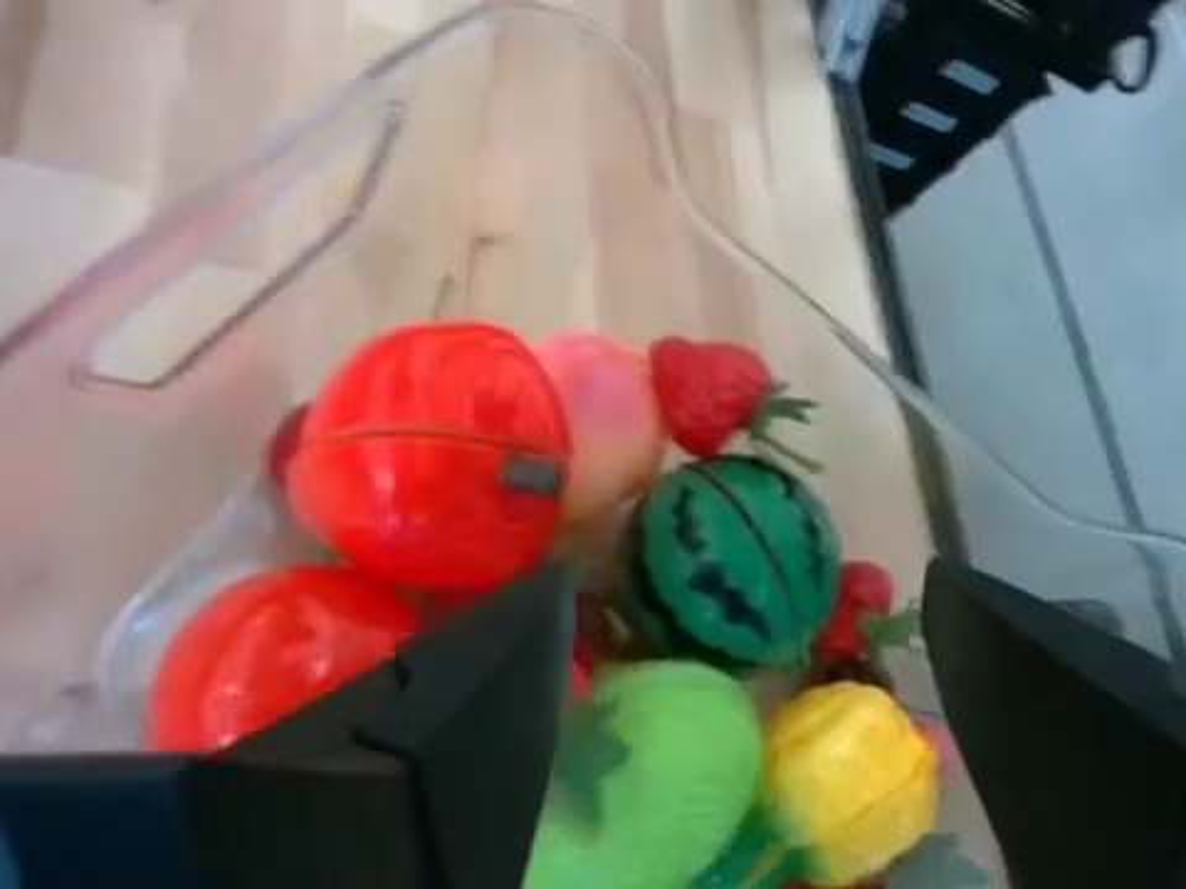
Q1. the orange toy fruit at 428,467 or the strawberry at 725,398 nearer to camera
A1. the orange toy fruit

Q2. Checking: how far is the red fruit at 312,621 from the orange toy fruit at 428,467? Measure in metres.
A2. approx. 0.038 meters

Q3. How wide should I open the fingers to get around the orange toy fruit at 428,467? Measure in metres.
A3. approx. 0.053 meters

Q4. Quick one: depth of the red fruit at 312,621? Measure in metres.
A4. approx. 0.156 meters

